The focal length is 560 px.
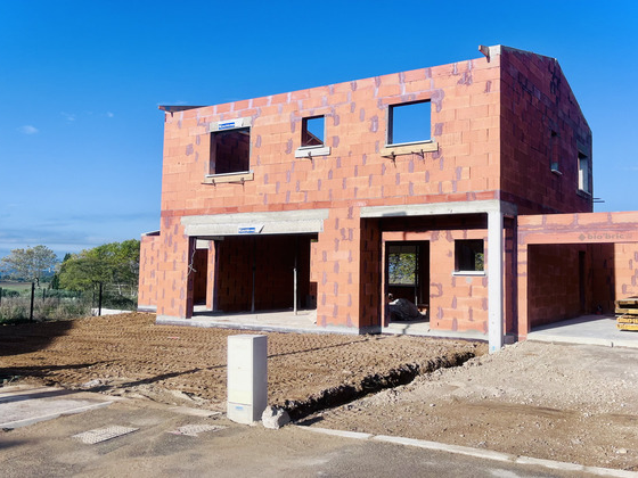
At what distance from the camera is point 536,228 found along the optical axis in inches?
574

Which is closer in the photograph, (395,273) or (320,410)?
(320,410)

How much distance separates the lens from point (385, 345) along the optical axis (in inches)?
556

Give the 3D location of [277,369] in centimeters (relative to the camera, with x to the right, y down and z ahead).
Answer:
(-80, 250, 1083)

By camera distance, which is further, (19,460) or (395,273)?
(395,273)

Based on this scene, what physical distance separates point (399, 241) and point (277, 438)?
12.2 meters

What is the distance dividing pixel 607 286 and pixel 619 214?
955 cm

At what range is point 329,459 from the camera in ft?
17.8

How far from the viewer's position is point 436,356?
12482 mm

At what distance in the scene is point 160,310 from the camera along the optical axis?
2027 centimetres

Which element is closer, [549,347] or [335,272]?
[549,347]

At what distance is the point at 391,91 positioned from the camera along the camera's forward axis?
15.9 m

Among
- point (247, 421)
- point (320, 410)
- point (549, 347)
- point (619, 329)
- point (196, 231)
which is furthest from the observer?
point (196, 231)

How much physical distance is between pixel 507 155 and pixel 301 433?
10.7m

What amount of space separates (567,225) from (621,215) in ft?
3.90

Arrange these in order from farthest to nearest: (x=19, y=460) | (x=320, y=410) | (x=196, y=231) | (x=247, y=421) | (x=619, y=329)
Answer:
(x=196, y=231) > (x=619, y=329) > (x=320, y=410) > (x=247, y=421) > (x=19, y=460)

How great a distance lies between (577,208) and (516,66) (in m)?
7.45

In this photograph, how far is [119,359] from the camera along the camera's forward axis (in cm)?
1226

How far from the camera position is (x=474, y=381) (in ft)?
33.1

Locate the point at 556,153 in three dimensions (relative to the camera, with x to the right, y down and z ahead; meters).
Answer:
(7.63, -2.77, 18.27)

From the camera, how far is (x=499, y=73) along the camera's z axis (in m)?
14.4

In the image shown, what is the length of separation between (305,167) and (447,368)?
25.6 ft

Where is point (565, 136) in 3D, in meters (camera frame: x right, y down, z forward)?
(8.28, -3.46, 19.09)
